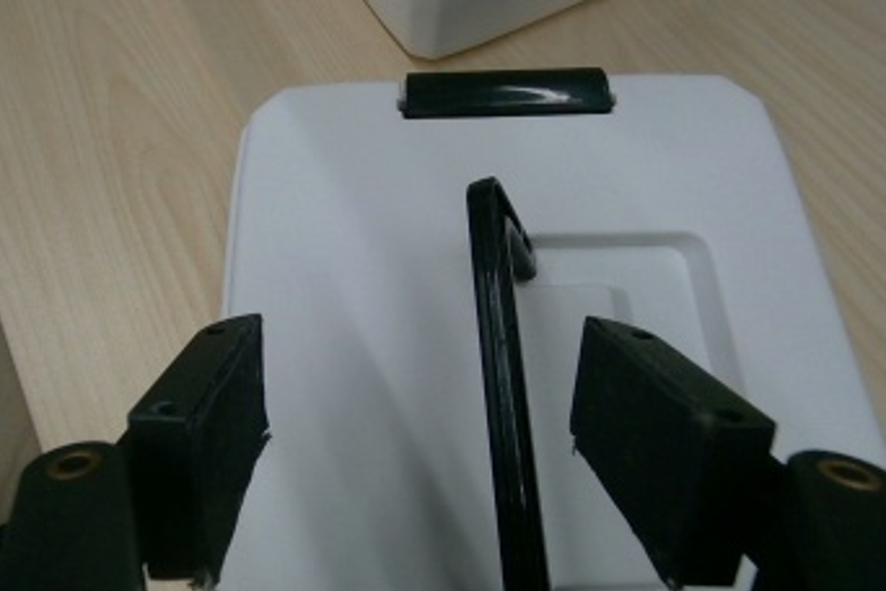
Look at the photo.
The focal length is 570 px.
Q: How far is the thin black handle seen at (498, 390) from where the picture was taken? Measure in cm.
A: ~12.0cm.
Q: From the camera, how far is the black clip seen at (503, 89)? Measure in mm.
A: ~188mm.
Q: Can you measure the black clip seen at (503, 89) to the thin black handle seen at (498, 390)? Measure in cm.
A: ~11.5cm.
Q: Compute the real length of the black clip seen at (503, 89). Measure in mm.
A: ~69mm.
